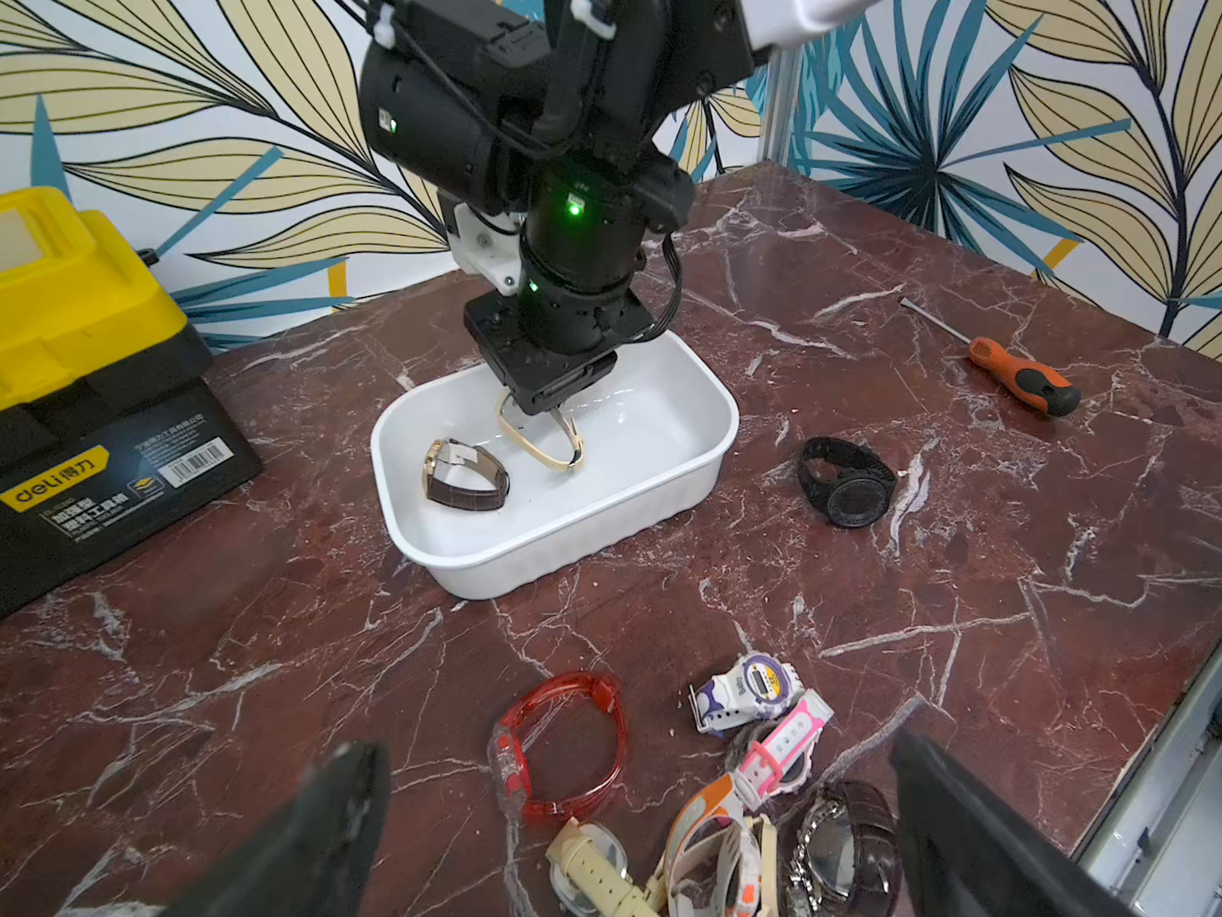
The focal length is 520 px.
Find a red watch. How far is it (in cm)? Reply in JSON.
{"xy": [574, 685], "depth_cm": 30.9}
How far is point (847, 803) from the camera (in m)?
0.24
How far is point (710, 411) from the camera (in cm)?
40.5
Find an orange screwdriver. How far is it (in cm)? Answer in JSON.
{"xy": [1030, 380], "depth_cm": 45.3}
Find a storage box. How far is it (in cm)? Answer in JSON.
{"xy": [66, 439], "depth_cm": 32.4}
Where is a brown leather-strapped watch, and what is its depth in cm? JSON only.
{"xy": [449, 452], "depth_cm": 40.8}
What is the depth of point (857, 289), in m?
0.59
